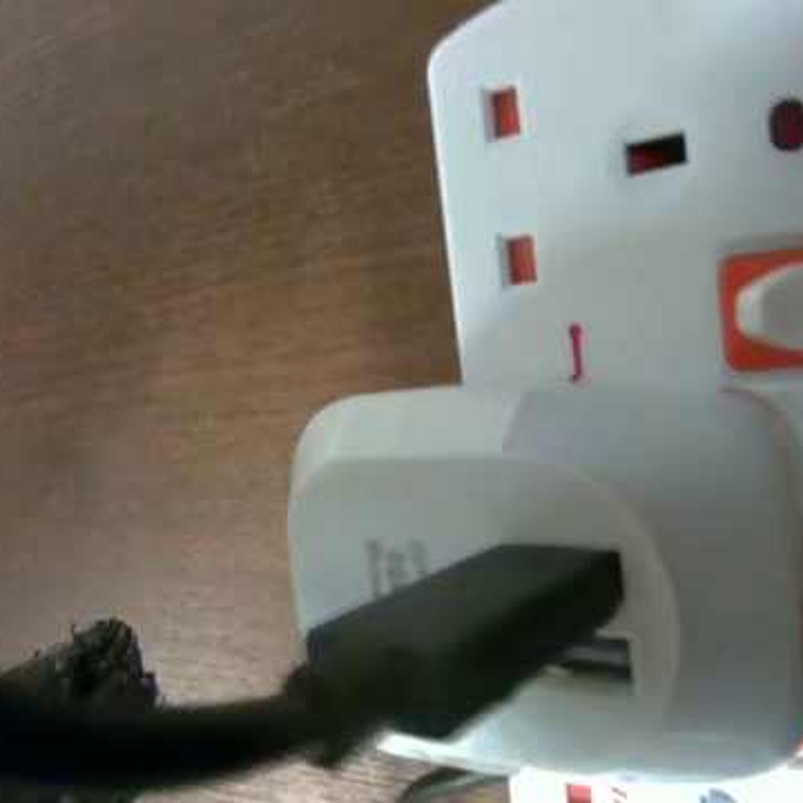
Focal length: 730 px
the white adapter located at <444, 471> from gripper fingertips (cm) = 3.0
